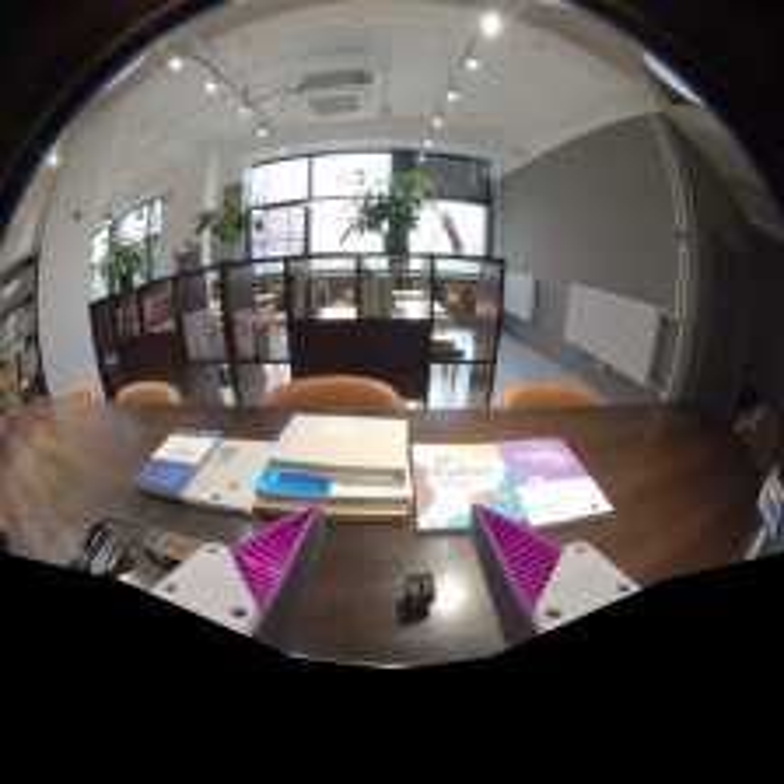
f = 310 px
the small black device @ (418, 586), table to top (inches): 1.9
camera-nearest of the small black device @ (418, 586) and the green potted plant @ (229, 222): small black device
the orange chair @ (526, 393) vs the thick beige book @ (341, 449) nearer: thick beige book
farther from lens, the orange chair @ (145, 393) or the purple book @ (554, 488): orange chair
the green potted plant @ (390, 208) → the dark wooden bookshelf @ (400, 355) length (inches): 32.2
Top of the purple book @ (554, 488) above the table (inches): 0.7
